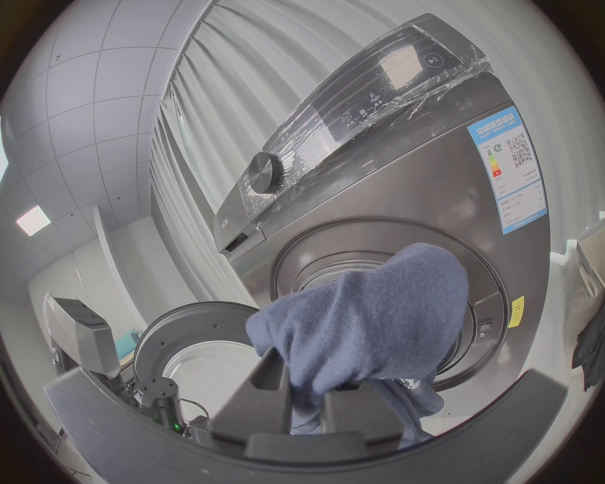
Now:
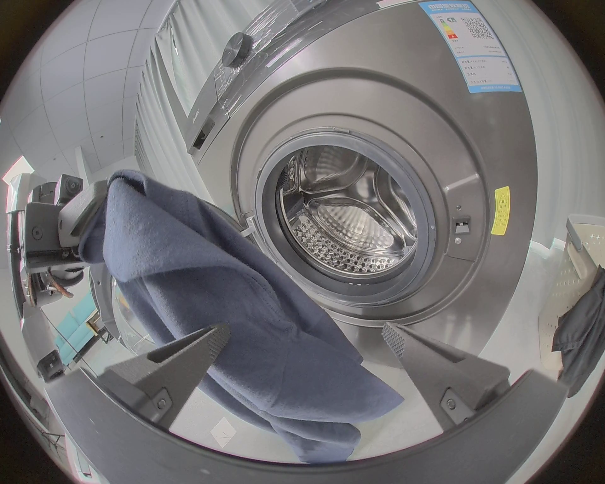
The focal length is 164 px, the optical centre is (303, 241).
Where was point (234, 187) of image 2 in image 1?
[273, 291]
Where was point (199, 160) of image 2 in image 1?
[233, 260]
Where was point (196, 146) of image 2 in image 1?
[228, 249]
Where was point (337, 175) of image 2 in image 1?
hidden
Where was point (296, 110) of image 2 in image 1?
[335, 245]
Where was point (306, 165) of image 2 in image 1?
hidden
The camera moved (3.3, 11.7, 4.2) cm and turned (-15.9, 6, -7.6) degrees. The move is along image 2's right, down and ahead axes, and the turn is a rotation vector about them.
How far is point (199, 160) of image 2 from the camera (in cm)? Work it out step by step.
In image 1: (233, 260)
Lens distortion: too large to triangulate
Depth ≈ 33.0 cm
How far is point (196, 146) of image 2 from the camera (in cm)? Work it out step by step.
In image 1: (228, 249)
Lens distortion: too large to triangulate
Depth ≈ 31.0 cm
